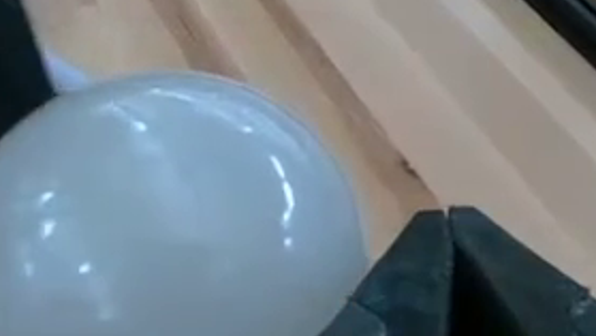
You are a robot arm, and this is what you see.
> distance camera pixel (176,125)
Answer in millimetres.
Somewhere near 112 mm.
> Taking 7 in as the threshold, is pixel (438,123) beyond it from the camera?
yes
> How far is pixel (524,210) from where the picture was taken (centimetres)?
28.9 cm, roughly.
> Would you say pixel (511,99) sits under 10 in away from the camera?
no
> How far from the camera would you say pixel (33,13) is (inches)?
Looks like 12.8 in.
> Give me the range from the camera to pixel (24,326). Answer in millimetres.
98 mm or so.
